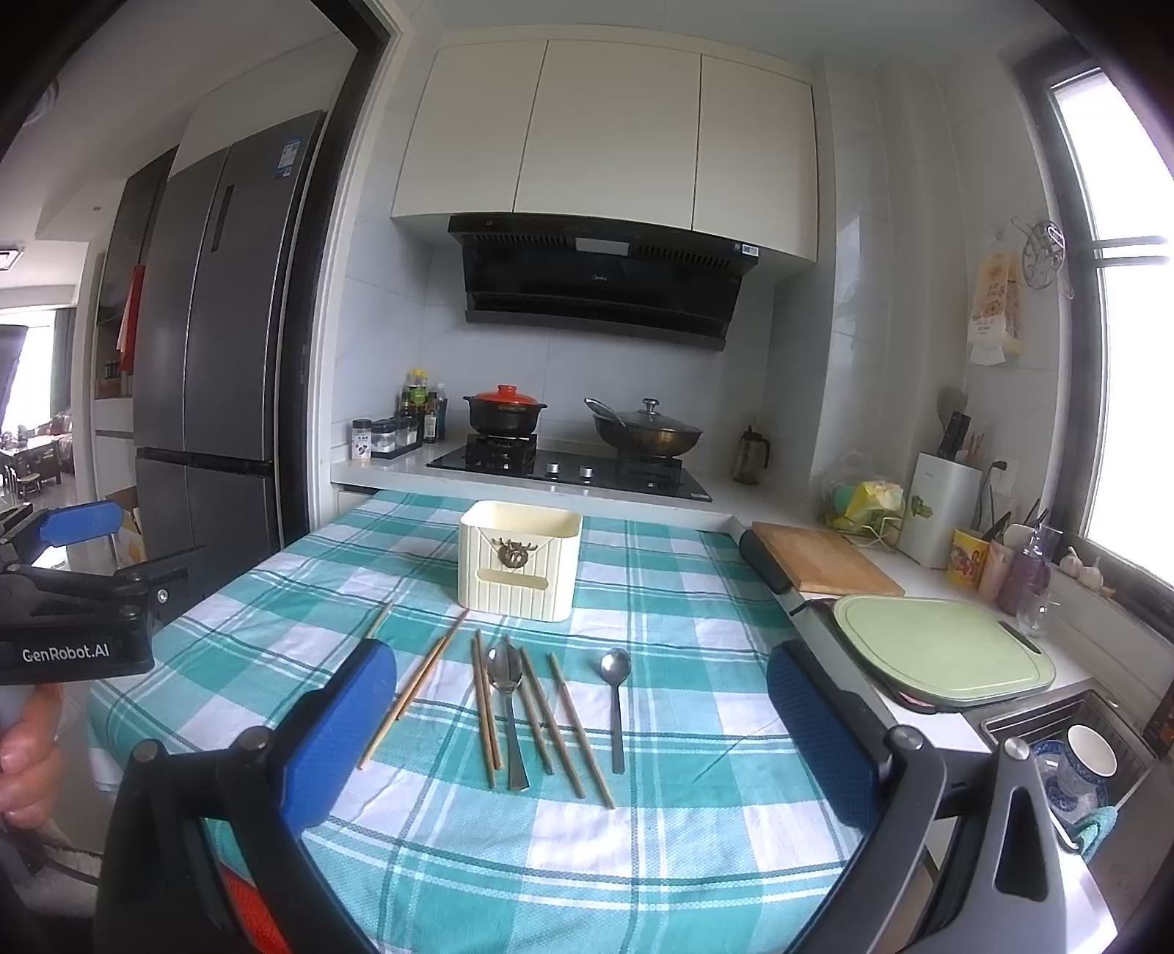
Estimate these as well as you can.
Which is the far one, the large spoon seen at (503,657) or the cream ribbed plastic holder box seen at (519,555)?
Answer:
The cream ribbed plastic holder box
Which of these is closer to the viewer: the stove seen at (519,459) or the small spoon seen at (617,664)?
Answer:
The small spoon
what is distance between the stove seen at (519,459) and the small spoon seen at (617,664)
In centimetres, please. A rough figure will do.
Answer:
Approx. 87 centimetres
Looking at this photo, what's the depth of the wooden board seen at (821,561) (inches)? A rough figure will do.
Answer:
Approx. 28 inches
